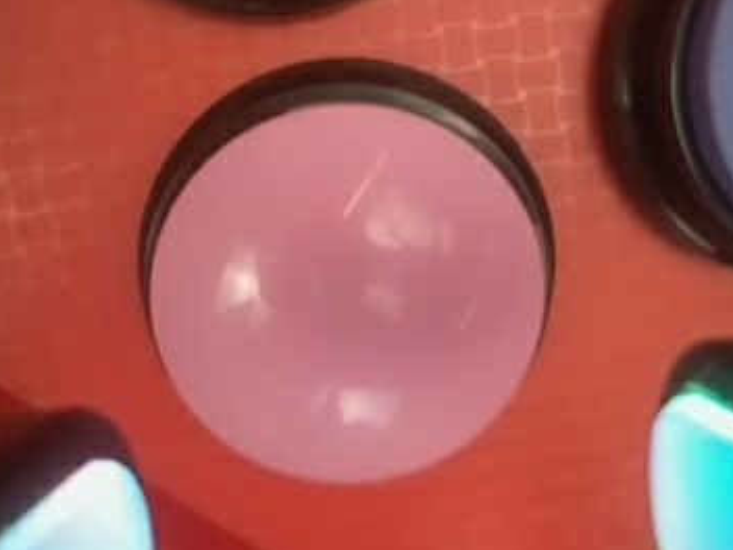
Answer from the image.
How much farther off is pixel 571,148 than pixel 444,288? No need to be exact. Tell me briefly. Pixel 571,148 is more remote from the camera than pixel 444,288 by 3 cm.
